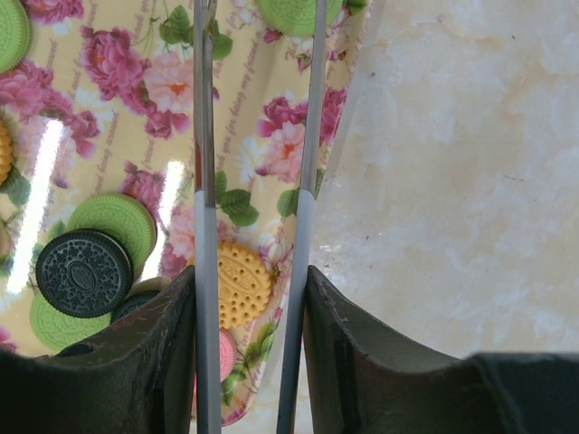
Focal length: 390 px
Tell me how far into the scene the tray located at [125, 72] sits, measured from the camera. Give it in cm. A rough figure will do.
19 cm
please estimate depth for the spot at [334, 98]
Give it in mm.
207 mm
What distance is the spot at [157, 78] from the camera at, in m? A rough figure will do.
0.20 m
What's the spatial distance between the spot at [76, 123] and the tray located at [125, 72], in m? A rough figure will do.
0.04 m
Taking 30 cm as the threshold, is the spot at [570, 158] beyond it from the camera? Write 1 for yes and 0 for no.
0
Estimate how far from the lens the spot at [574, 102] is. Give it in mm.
235 mm
